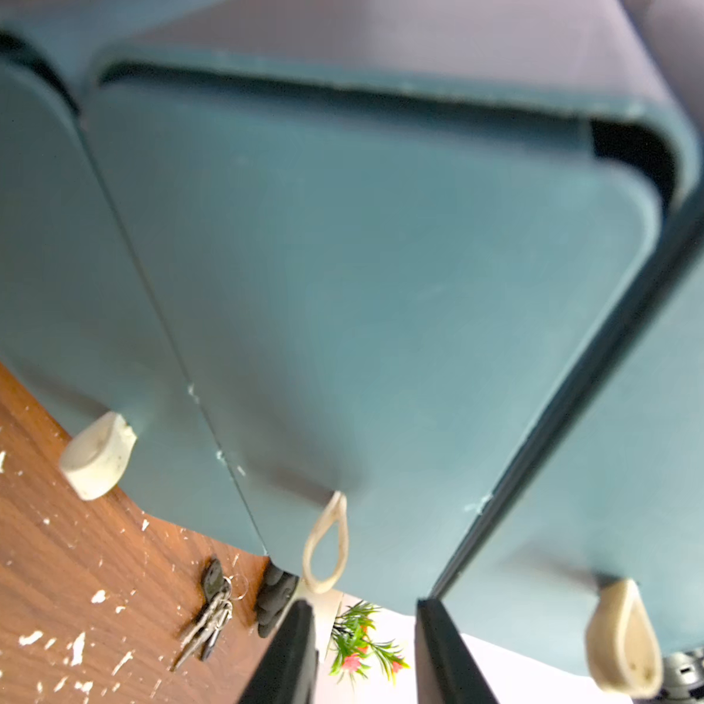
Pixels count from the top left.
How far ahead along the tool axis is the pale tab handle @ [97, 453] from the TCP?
3.1 centimetres
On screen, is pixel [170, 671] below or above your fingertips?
below
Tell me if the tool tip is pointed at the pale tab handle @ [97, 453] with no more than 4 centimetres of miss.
no
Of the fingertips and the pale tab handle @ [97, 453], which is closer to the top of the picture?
the pale tab handle @ [97, 453]
